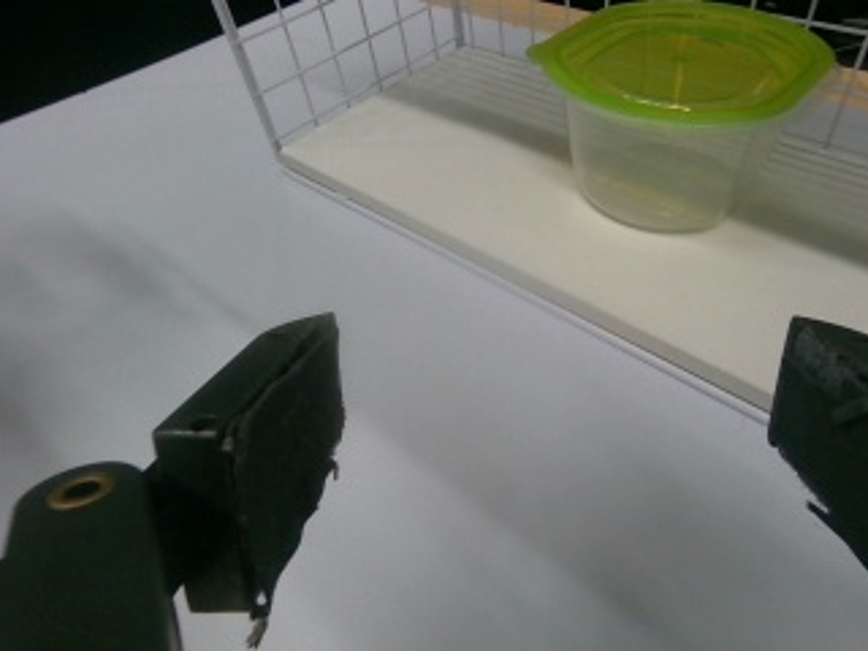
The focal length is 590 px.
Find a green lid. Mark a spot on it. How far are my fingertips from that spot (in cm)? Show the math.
Where the fingertips would meet: at (544, 359), depth ~ 11.2 cm
Green lid: at (703, 63), depth ~ 23.9 cm
Forward = object depth - fingertip depth = 23.9 - 11.2 = 12.7 cm
Right of the fingertips ~ 7.5 cm
Down from the fingertips ~ -11.3 cm
Distance = sqrt(forward**2 + right**2 + down**2) = sqrt(12.7**2 + 7.5**2 + (-11.3)**2) = 18.6 cm
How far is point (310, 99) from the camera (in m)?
0.388
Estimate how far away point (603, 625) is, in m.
0.163
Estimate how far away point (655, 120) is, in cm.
20.0
